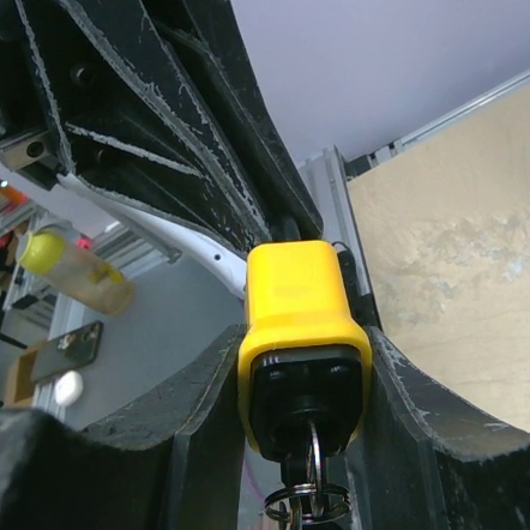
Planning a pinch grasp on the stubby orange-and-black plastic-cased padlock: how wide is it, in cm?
2.7
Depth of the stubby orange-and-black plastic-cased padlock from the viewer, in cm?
10.6
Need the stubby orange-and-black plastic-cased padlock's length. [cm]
5.0
